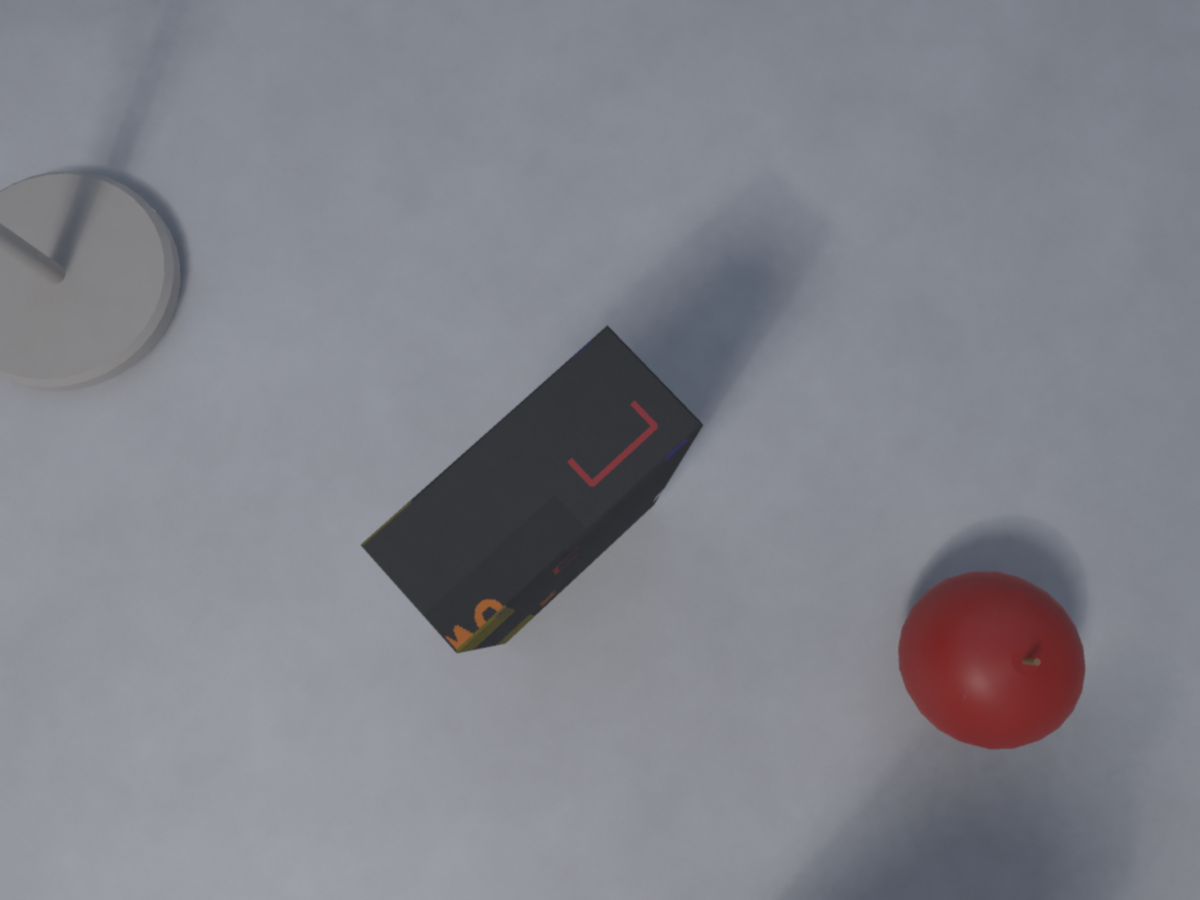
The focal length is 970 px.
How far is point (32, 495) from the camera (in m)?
0.446
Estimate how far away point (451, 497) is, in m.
0.268
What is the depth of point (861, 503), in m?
0.454
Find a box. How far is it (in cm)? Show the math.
Location: (537, 496)
Opposite edges: (417, 607), (666, 386)
Apparent size = sqrt((666 - 417)^2 + (607 - 386)^2) = 333 px
Actual size: about 9.2 cm
Depth = focal length * actual size / apparent size = 970 * 9.2 / 333 = 26.8 cm
